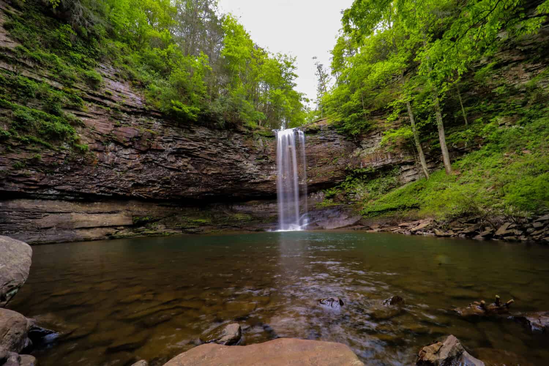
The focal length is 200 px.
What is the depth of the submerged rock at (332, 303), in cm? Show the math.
Edges: (318, 302), (344, 302)
Actual size ≈ 32.0 cm
Apparent size = 344 - 318 = 26 px
Distance = focal length · actual size / apparent size = 200 · 32.0 / 26 = 246.2 cm
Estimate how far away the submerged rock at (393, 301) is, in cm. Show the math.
Edges: (382, 302), (404, 300)
Actual size ≈ 26.4 cm
Apparent size = √((404 - 382)² + (302 - 300)²) = 22 px
Distance = focal length · actual size / apparent size = 200 · 26.4 / 22 = 240.0 cm
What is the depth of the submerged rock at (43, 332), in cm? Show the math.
Edges: (28, 333), (59, 333)
Actual size ≈ 30.0 cm
Apparent size = 59 - 28 = 31 px
Distance = focal length · actual size / apparent size = 200 · 30.0 / 31 = 193.5 cm
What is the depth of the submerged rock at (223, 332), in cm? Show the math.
Edges: (199, 340), (241, 331)
Actual size ≈ 40.4 cm
Apparent size = √((241 - 199)² + (340 - 331)²) = 43 px
Distance = focal length · actual size / apparent size = 200 · 40.4 / 43 = 187.9 cm
